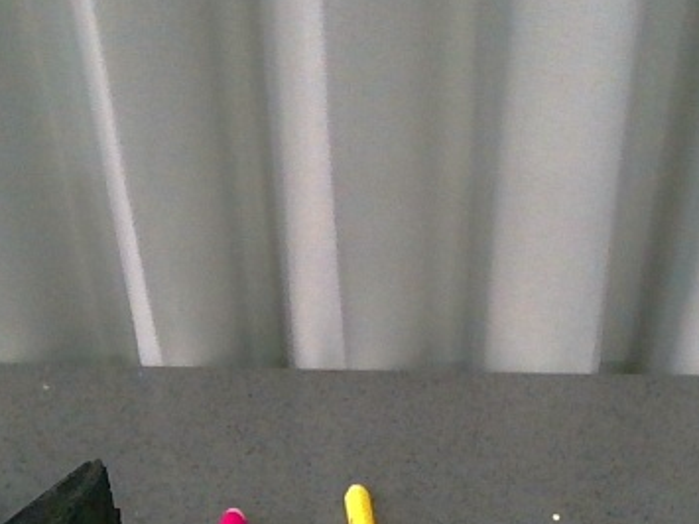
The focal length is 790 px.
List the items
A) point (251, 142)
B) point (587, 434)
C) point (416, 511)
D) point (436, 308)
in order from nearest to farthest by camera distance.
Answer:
point (416, 511), point (587, 434), point (251, 142), point (436, 308)

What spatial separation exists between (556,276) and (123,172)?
33.3 centimetres

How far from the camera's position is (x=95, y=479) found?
0.307 ft

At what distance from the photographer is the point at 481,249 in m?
0.631

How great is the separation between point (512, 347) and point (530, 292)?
0.056 meters

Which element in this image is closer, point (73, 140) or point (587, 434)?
point (587, 434)

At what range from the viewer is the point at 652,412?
586 mm

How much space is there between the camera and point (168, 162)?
1.925 ft

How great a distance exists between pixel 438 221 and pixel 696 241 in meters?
0.201

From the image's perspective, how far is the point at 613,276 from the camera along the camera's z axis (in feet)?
2.025

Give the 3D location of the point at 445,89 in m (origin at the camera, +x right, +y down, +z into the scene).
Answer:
(0.070, -0.124, 0.576)

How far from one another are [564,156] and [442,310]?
17.3 cm

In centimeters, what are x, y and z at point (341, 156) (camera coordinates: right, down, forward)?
(-0.5, -7.4, 56.0)

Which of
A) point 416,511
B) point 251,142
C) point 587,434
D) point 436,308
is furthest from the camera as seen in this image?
point 436,308

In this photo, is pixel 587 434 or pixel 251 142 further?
pixel 251 142

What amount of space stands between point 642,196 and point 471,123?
0.484 feet

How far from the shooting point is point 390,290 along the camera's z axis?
2.073ft

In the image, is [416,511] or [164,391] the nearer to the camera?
[416,511]

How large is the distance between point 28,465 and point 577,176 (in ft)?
1.445

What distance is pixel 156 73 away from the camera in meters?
0.557

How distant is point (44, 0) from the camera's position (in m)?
0.567

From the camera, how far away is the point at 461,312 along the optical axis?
66.8 cm

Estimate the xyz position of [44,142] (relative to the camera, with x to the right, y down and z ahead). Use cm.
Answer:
(-23.7, -9.2, 61.8)
